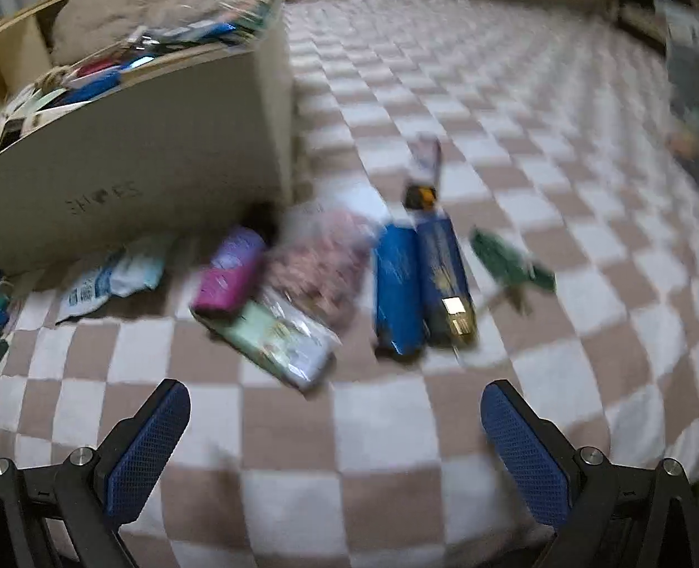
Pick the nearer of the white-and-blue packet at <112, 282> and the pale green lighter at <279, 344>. The pale green lighter
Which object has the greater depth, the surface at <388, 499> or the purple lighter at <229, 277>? The purple lighter at <229, 277>
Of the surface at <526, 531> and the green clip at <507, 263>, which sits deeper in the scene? The green clip at <507, 263>
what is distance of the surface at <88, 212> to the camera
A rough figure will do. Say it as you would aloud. Two hundred millimetres
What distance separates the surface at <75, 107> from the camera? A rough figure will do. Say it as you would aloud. One hundred thirty-six millimetres
